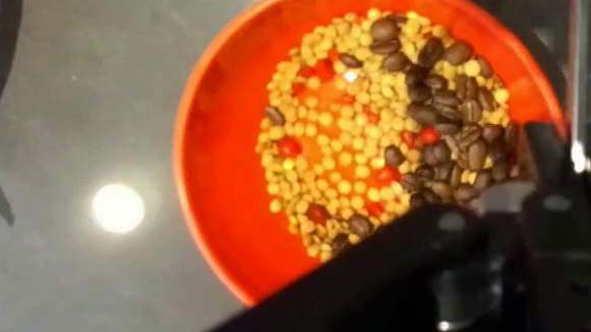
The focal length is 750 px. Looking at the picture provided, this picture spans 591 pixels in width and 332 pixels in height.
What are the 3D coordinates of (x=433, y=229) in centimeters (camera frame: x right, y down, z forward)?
(2.1, 1.0, 11.6)

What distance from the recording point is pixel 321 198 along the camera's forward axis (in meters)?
0.312

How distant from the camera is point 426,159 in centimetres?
29.2

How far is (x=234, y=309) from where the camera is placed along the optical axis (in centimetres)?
34.8

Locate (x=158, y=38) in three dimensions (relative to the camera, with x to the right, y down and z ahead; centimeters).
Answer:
(-5.5, -5.2, 31.7)

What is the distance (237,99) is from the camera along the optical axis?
0.966 feet

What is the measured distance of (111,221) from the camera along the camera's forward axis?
350 mm

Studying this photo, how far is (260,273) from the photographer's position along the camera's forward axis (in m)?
0.299

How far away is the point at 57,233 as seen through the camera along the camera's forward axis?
35.9 centimetres

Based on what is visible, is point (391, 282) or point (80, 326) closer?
point (391, 282)

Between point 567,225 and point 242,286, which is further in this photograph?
point 242,286

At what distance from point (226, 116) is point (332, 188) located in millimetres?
52

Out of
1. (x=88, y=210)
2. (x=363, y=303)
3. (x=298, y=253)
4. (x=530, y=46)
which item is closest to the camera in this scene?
(x=363, y=303)

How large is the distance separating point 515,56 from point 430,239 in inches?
5.64

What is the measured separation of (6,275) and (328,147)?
166mm

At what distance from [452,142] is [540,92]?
0.174 ft

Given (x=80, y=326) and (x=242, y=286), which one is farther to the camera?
(x=80, y=326)

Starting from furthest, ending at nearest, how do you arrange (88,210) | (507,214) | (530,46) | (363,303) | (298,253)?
(88,210) > (298,253) > (530,46) > (507,214) > (363,303)

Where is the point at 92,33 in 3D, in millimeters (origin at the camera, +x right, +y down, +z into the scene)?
(-81, -55, 324)

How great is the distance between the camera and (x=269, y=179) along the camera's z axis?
1.034ft

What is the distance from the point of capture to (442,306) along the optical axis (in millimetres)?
119

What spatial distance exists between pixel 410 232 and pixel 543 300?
2.9 centimetres
